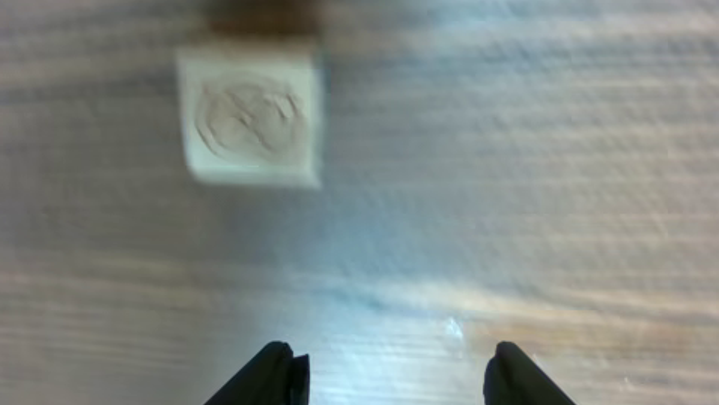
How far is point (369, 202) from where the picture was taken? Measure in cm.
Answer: From the lens, point (369, 202) is about 15.3 cm away.
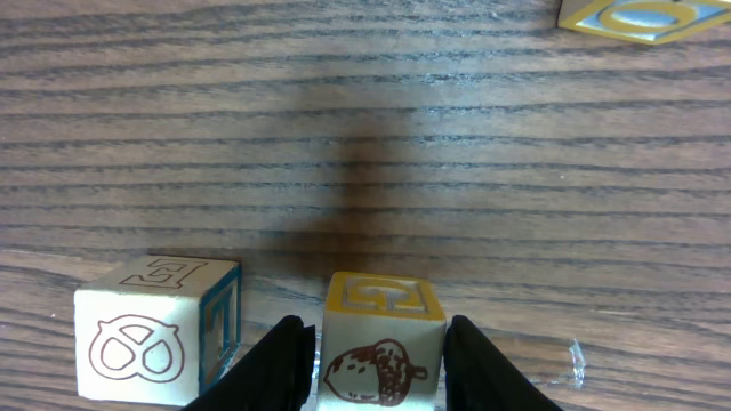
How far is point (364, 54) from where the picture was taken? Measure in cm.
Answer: From the lens, point (364, 54) is about 10.7 cm away.
